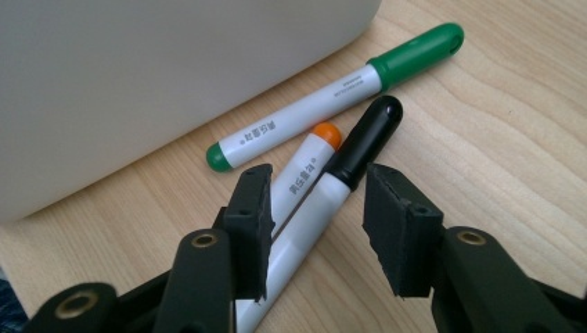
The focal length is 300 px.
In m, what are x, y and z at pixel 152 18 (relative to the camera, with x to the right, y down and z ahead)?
(-0.039, -0.041, 0.083)

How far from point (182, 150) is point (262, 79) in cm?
5.6

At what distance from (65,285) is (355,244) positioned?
14.1cm

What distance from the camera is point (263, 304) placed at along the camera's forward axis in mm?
125

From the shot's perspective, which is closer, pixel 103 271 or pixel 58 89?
pixel 58 89

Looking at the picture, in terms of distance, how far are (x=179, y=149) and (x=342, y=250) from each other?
0.10 meters

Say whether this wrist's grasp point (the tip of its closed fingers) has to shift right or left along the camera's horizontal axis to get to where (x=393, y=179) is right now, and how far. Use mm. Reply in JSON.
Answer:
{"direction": "right", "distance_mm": 20}

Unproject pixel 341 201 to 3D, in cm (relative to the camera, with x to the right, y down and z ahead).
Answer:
(2.1, 1.5, 13.0)

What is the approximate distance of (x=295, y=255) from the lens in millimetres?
127

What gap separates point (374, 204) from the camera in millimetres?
92

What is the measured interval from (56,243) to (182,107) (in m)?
0.10

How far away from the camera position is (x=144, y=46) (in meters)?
0.09

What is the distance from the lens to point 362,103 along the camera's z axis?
14.9 centimetres

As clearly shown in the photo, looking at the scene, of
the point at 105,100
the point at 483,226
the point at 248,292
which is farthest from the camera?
the point at 483,226

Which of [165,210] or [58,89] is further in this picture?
[165,210]

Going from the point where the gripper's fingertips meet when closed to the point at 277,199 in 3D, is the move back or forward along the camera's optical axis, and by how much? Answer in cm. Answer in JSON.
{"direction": "forward", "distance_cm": 1.8}

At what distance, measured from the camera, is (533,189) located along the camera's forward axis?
133 millimetres

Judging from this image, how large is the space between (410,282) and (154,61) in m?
0.10

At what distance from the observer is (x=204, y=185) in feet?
0.49

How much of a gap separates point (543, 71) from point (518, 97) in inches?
0.73

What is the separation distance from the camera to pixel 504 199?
0.13 meters

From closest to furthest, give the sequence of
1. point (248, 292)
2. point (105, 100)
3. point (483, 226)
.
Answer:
point (248, 292), point (105, 100), point (483, 226)

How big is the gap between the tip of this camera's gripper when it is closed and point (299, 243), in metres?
0.03

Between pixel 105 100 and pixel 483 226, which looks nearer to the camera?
pixel 105 100

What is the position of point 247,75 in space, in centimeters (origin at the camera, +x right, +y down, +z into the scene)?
(-2.0, -3.9, 12.9)

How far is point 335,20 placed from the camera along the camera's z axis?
127mm

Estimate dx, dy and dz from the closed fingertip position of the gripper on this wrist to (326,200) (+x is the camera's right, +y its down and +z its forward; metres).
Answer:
(0.005, 0.008, 0.016)
